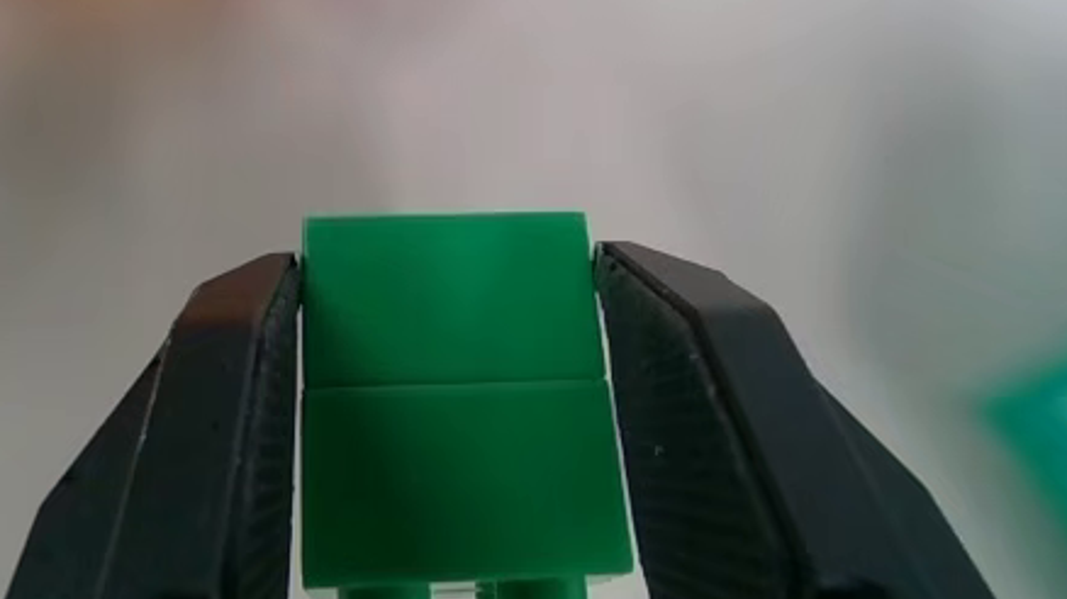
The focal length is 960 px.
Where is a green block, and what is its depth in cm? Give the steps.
Pixel: (461, 400)
Edge pixels: (457, 215), (469, 583)
Size in the image = √((469 − 457)² + (583 − 215)²) = 368 px
Physical size ≈ 3.7 cm
Depth = focal length × physical size / size in the image = 960 × 3.7 / 368 = 9.7 cm
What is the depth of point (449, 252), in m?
0.101
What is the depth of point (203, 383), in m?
0.071
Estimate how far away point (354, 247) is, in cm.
10.1
